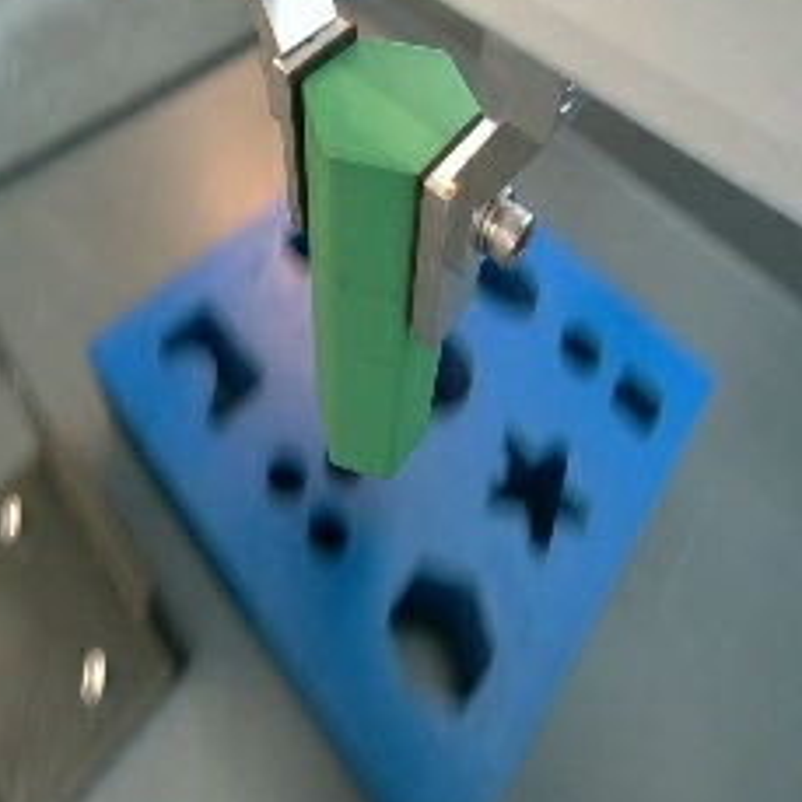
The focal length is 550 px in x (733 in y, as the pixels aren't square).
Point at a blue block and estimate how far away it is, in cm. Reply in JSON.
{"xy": [565, 411], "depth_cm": 26.8}
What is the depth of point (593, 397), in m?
0.273
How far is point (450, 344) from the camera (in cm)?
28.7
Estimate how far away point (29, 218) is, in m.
0.368
